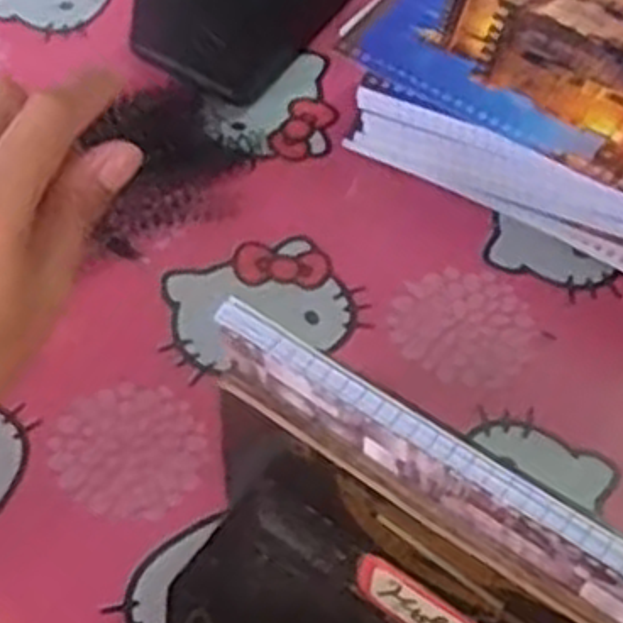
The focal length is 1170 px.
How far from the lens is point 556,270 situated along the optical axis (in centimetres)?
56.1

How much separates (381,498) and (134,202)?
253 millimetres

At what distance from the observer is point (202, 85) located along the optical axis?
2.013 feet

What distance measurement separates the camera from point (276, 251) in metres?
0.566

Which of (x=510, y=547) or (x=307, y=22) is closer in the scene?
(x=510, y=547)

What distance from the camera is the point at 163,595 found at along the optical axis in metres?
0.470

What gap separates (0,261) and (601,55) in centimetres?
32.2

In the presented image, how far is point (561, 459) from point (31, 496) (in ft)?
0.747

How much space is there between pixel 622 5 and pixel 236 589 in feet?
1.115

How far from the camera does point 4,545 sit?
0.486 metres

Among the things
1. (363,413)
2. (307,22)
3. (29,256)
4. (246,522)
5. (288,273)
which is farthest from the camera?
(307,22)

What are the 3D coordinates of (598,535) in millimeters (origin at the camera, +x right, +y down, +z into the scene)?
(79, 62, 325)

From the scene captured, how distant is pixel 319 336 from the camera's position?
1.776 feet

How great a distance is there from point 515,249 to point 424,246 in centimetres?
4.4

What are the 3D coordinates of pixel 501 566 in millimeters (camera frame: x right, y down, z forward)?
(58, 77, 357)

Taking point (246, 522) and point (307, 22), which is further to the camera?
point (307, 22)

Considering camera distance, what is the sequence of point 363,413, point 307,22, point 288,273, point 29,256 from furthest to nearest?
point 307,22 > point 288,273 > point 29,256 > point 363,413

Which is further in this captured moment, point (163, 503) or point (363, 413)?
point (163, 503)

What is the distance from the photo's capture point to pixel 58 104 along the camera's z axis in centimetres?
38.4

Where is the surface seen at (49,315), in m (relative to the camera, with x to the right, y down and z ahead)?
(-0.091, 0.001, 0.404)

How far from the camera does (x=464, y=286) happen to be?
0.557m

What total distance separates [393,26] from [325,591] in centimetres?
27.3

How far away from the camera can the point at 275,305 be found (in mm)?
549
